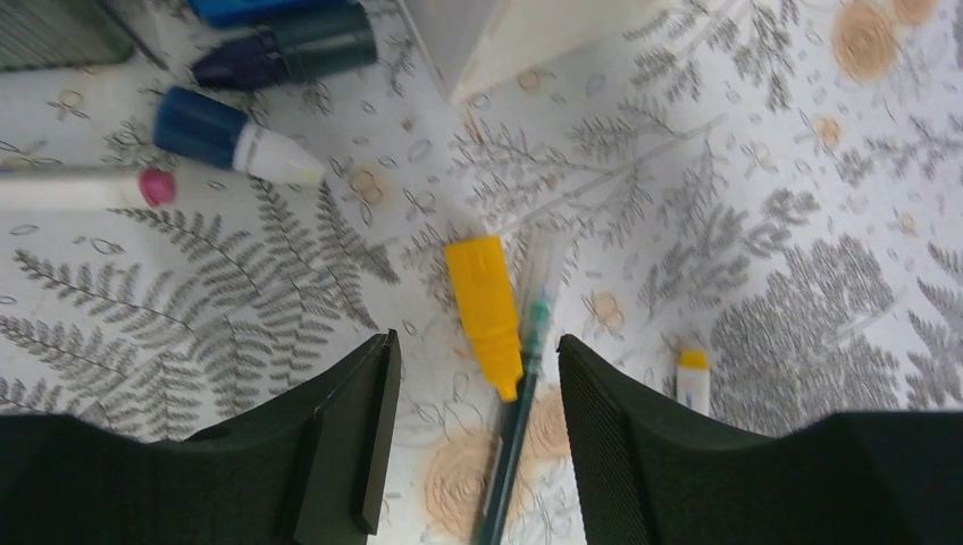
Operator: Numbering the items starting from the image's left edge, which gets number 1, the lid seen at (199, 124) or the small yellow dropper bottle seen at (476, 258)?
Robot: the lid
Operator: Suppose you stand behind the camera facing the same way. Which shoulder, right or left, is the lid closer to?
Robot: left
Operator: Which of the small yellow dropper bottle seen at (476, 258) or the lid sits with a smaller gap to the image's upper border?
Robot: the lid
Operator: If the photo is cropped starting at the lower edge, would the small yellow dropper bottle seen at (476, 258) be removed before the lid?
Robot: yes
